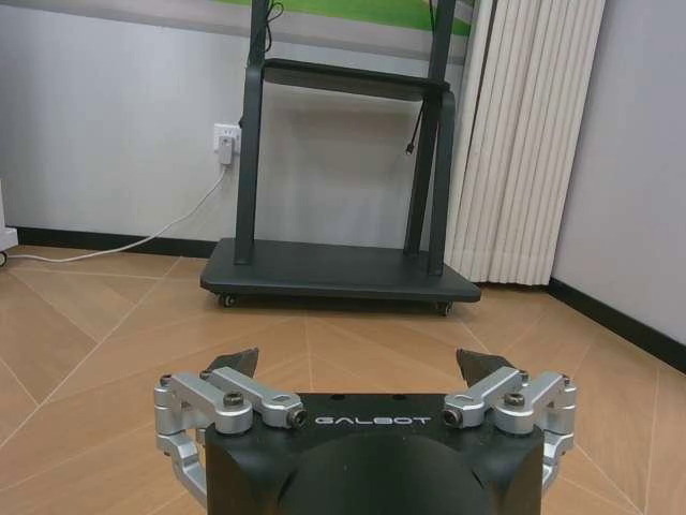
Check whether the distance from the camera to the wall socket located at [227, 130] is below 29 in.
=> Nope
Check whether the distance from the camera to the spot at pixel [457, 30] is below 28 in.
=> Nope
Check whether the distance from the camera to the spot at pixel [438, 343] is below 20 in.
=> Nope
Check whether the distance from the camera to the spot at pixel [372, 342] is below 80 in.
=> Yep
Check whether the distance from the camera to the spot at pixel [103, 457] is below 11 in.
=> Nope
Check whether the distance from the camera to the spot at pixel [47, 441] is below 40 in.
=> Yep
